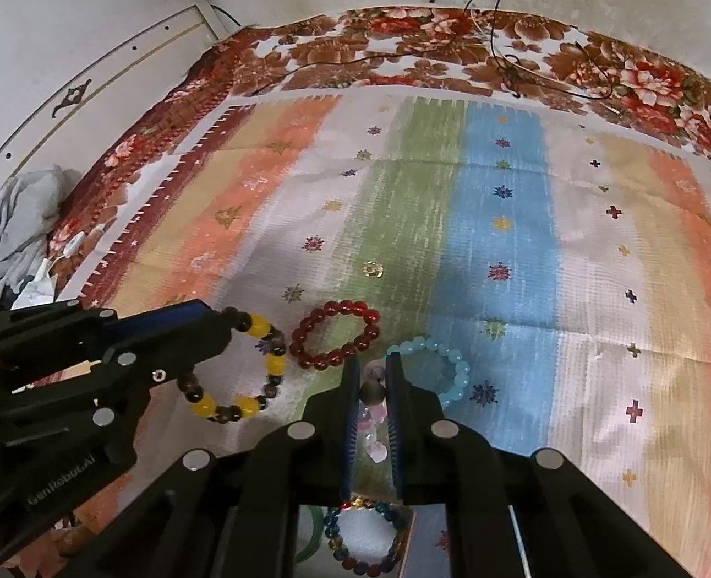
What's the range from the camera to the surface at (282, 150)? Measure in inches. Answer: 18.4 inches
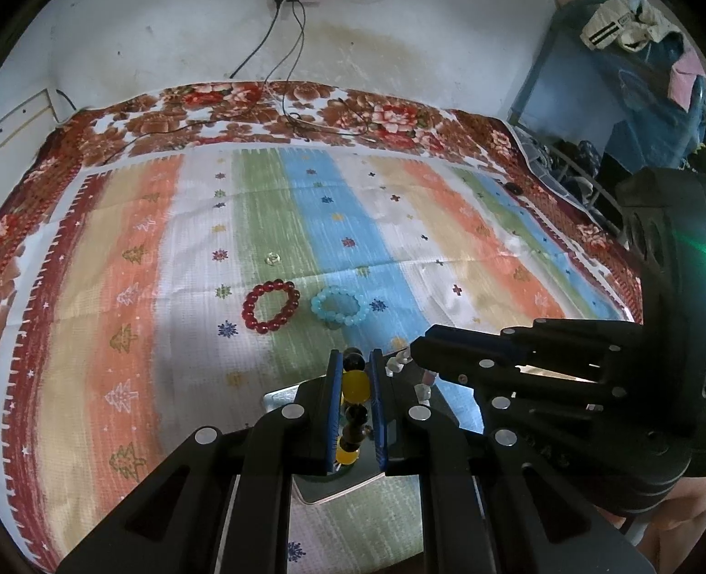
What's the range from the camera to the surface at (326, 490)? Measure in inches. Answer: 5.9 inches
